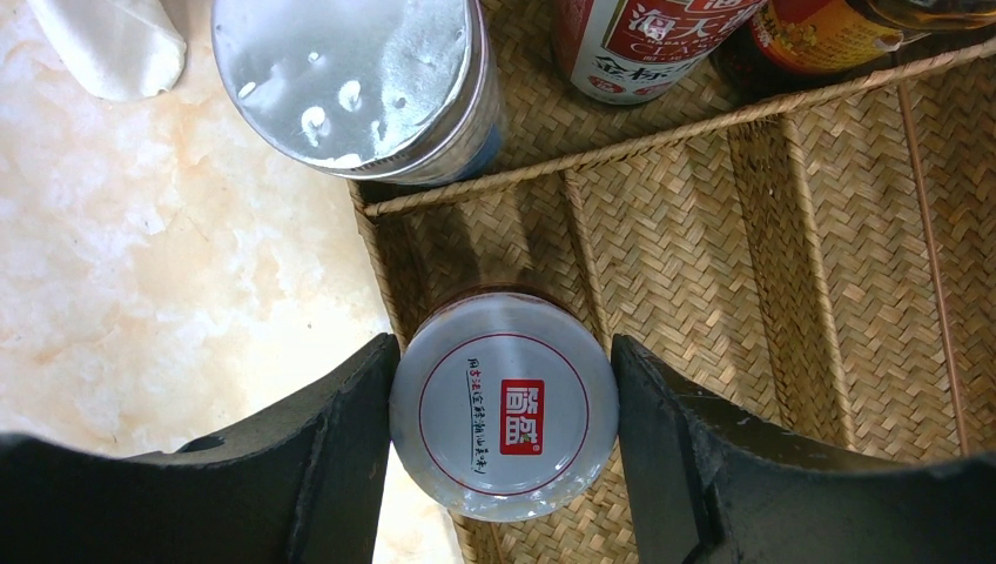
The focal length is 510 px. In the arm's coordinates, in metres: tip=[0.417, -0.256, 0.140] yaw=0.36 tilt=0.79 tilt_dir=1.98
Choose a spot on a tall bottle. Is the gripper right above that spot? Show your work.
Tall bottle: at (803, 40)
Spot straight below the gripper: (506, 347)
Error right in the image ≈ 0.102 m
Error up in the image ≈ 0.103 m
Image right, in the arm's axes = (cos(yaw), sin(yaw)) = (cos(0.36), sin(0.36)) = (0.936, 0.352)
Image up, in the arm's axes = (-sin(yaw), cos(yaw)) = (-0.352, 0.936)
Move = error right · image right + error up · image up = 0.102 · (0.936, 0.352) + 0.103 · (-0.352, 0.936) = (0.059, 0.132) m
New position = tip + move = (0.417, -0.256) + (0.059, 0.132) = (0.476, -0.124) m
Distance to move = √(0.059² + 0.132²) = 0.145 m
Lined up (within 0.02 m)? 0.145 ≥ 0.02, so no
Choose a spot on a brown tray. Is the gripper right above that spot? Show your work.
Brown tray: at (727, 237)
Spot straight below the gripper: (506, 347)
Error right in the image ≈ 0.104 m
Error up in the image ≈ 0.033 m
Image right, in the arm's axes = (cos(yaw), sin(yaw)) = (cos(0.36), sin(0.36)) = (0.936, 0.352)
Image up, in the arm's axes = (-sin(yaw), cos(yaw)) = (-0.352, 0.936)
Move = error right · image right + error up · image up = 0.104 · (0.936, 0.352) + 0.033 · (-0.352, 0.936) = (0.086, 0.067) m
New position = tip + move = (0.417, -0.256) + (0.086, 0.067) = (0.503, -0.189) m
Distance to move = √(0.086² + 0.067²) = 0.109 m
Lined up (within 0.02 m)? 0.109 ≥ 0.02, so no
